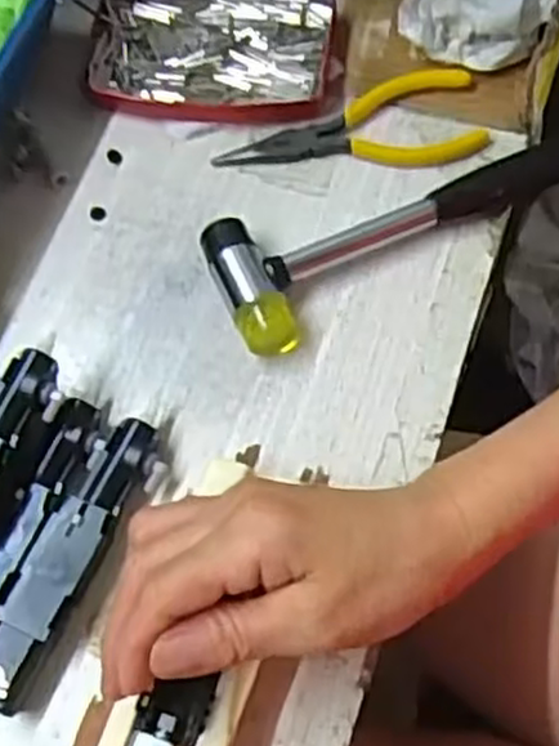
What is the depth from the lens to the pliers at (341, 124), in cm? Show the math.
Edges: (215, 157), (472, 86)
Actual size across the line of sight ≈ 12.8 cm
Apparent size = sqrt((472 - 215)^2 + (157 - 86)^2) = 267 px
Focal length ≈ 900 px
Depth = focal length * actual size / apparent size = 900 * 12.8 / 267 = 43.1 cm
